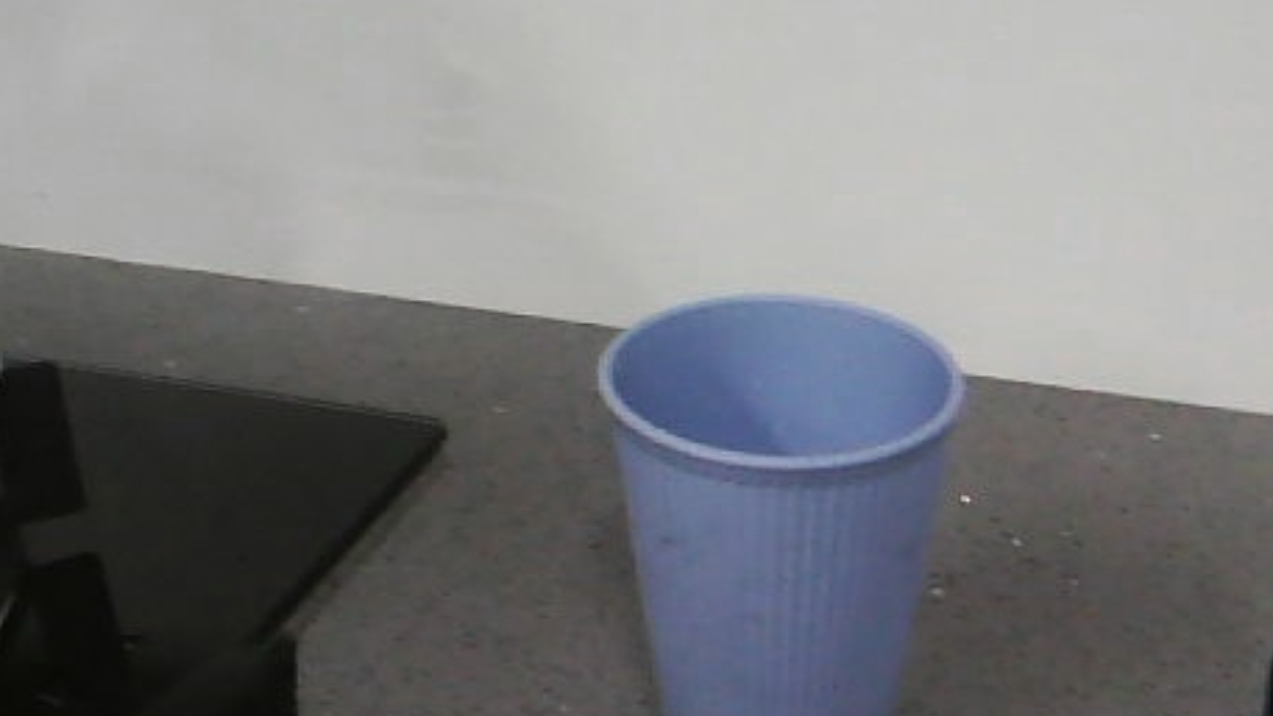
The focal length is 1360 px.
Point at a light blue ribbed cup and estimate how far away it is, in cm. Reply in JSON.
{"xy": [784, 424], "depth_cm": 35.2}
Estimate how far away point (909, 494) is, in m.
0.29
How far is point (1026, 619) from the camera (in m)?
0.41
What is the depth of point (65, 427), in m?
0.39
